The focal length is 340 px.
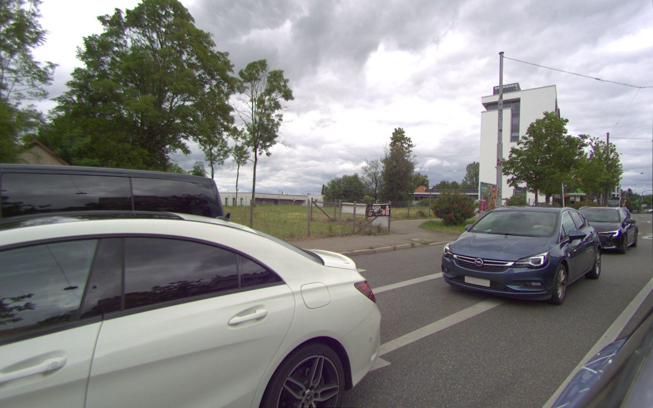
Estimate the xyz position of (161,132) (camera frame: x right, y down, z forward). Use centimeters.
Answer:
(-1181, -480, 2485)

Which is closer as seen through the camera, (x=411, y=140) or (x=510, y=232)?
(x=510, y=232)

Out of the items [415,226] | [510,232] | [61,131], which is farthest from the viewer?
[61,131]

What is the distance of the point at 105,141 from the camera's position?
21.0m

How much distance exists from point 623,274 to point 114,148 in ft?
79.7

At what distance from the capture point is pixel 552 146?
83.1ft

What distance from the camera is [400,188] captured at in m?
59.4

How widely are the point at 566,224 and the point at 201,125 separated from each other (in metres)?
22.3

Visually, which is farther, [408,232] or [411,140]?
[411,140]

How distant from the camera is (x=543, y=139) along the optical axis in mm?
26106

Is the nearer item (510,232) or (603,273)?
(510,232)

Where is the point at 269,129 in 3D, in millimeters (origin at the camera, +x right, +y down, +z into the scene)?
(-4871, -6286, 31344)

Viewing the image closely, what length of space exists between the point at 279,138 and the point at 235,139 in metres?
8.91

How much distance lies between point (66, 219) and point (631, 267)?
10.6 metres

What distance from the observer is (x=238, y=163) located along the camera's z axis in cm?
4069

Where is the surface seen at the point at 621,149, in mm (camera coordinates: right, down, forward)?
(38637, -6272, 43528)

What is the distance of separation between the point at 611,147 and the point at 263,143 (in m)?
44.4

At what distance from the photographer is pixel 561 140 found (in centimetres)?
2594

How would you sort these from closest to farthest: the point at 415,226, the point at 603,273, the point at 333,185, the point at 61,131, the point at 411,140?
the point at 603,273 < the point at 415,226 < the point at 61,131 < the point at 333,185 < the point at 411,140

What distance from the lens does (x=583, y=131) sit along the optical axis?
84.4ft

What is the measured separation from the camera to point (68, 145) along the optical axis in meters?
19.5

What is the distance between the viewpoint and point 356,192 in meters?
57.1

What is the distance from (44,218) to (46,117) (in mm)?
22025
